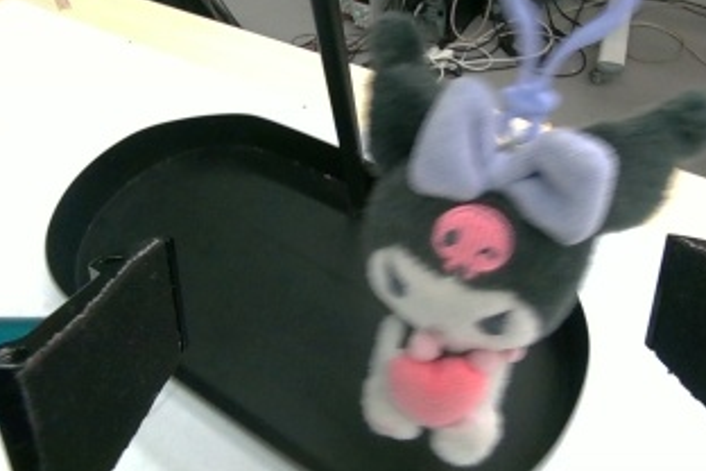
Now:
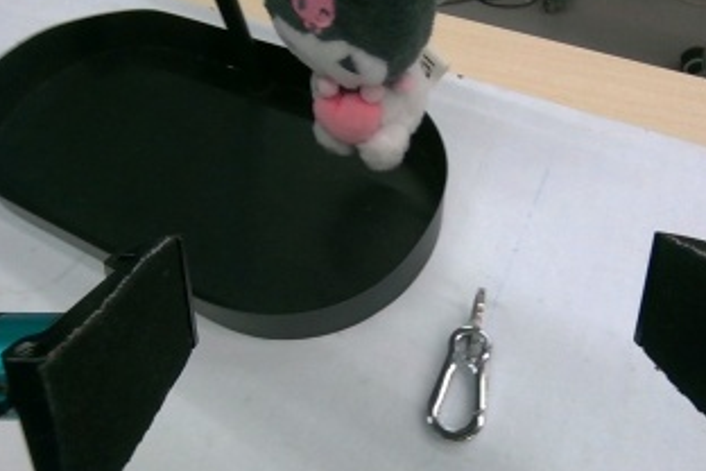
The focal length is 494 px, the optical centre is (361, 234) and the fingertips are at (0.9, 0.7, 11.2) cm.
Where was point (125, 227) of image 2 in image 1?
[216, 360]
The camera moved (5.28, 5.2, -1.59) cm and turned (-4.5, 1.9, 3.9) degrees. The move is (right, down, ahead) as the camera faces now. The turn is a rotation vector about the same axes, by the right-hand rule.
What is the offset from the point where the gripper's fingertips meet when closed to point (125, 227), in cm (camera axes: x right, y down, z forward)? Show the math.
In image 1: (216, 360)
Lens distortion: small
With the camera's turn undone = (216, 360) rotated by (4.5, -1.9, -3.9) degrees = (208, 330)
Shift in y = 330 - 227 = 103 px
Pixels from centre = 330 - 234 = 96 px
Depth = (focal length · move down - pixels from centre · move ahead) / shift = (494 · 5.2 - 96 · (-1.59)) / 103 = (2568.8 - (-152.64)) / 103 = 2721.44 / 103 = 26.4 cm
Right of the camera = (x - centre x) · depth / focal length = (125 - 361) · 26.4 / 494 = -12.6 cm
Down from the camera = (y - centre y) · depth / focal length = (227 - 234) · 26.4 / 494 = -0.4 cm
From the fingertips = (right, down, depth) - fingertips = (-12.6, -0.4, 26.4) - (0.9, 0.7, 11.2) = (-13.5, -1.1, 15.2) cm
Between the fingers? no
